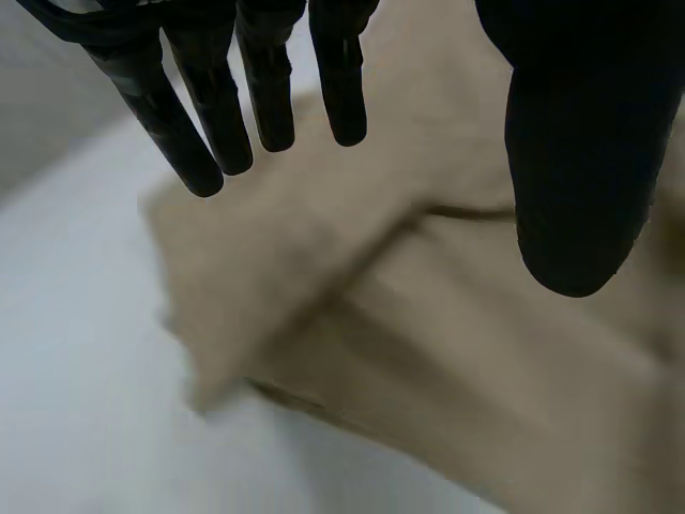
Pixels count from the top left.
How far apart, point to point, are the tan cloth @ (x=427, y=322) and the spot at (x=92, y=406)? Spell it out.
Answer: Twenty-four centimetres.
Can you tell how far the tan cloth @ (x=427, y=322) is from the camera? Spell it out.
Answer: Twenty-five centimetres.
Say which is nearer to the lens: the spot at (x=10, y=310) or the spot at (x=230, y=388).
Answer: The spot at (x=230, y=388).
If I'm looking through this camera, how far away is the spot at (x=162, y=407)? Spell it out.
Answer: Twenty-eight centimetres.
